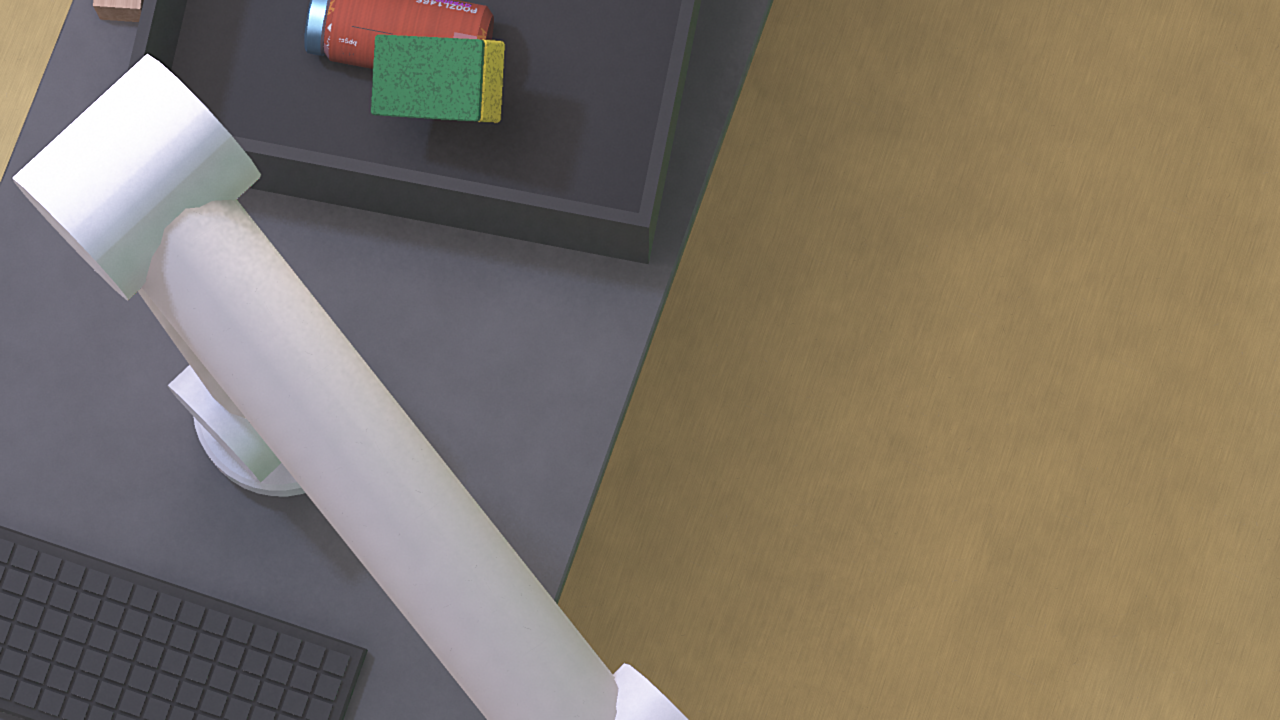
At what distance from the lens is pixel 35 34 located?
342.1cm

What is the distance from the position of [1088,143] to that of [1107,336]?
19.0 cm

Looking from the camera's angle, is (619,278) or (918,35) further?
(918,35)

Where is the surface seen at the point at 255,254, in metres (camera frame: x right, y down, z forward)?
(-0.225, -0.062, 2.069)

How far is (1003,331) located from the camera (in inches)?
132.42

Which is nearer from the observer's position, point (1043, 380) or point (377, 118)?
point (377, 118)

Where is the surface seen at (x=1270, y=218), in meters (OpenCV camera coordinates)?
(0.603, -0.135, 3.385)

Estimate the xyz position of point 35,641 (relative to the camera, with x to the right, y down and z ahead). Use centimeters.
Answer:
(-45.0, 20.9, 263.1)

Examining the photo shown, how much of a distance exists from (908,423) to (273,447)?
133.6 centimetres

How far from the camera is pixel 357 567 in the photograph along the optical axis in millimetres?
2656

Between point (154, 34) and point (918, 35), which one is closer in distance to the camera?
point (154, 34)

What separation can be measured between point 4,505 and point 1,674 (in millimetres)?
131

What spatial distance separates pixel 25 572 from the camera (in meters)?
2.64

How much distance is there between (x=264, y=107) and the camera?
8.935ft

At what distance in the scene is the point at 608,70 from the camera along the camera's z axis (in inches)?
107.45

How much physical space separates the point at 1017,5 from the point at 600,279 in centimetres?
87.5

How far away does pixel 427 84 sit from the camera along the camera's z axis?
2.62 meters

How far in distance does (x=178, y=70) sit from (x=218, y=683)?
0.48m

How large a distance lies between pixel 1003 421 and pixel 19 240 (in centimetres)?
105.0

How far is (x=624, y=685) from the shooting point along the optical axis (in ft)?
6.98

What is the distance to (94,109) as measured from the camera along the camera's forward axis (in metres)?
2.06
